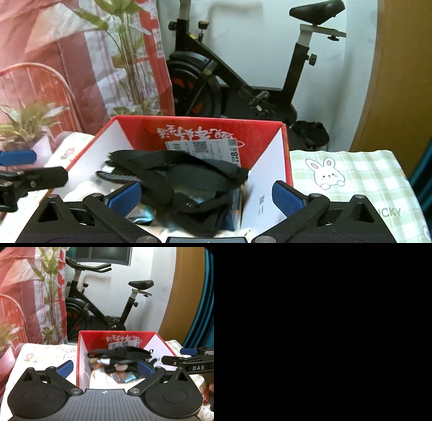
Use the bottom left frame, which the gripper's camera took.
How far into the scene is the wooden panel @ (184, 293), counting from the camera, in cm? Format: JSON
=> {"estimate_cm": 50.9}
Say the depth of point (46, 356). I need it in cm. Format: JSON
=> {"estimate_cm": 37.1}
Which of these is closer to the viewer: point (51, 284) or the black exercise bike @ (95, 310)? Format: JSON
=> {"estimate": "point (51, 284)"}
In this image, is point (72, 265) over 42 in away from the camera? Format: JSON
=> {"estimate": false}
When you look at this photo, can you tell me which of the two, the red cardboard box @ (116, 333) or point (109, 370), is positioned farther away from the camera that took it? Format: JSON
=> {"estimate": "red cardboard box @ (116, 333)"}
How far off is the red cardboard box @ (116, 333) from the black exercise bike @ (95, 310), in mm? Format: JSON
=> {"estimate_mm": 703}
